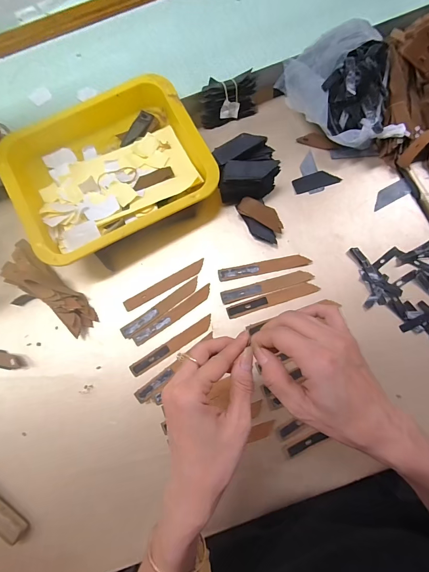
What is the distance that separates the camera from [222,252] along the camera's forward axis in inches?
16.94

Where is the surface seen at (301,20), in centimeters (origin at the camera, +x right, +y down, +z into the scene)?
(13.1, -40.1, 46.3)

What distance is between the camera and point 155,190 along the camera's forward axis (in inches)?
16.60

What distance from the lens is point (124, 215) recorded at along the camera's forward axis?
40.7 cm

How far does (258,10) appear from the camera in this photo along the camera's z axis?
479 millimetres

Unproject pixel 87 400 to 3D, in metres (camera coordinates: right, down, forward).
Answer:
(-0.167, 0.151, 0.404)

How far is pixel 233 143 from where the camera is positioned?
0.40 metres

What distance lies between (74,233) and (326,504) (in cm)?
43.2

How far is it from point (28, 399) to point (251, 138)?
17.96 inches

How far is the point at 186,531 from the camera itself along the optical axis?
0.23m

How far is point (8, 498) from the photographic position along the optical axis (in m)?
0.39

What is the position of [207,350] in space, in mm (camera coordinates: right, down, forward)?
(-6, 57, 268)

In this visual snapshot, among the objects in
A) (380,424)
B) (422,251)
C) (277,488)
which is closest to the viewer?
(380,424)

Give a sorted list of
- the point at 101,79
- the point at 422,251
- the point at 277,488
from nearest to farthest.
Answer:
the point at 277,488, the point at 422,251, the point at 101,79

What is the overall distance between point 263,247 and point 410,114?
0.851 feet

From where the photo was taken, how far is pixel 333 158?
44.7 cm

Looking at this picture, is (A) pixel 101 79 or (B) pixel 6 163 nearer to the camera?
(B) pixel 6 163

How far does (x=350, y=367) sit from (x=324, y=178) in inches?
12.19

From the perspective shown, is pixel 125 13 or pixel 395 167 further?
pixel 125 13

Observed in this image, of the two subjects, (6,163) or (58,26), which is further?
(58,26)

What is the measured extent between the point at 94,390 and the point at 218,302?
20.2cm

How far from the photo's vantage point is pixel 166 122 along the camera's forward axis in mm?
448

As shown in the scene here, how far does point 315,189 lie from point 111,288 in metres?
0.33
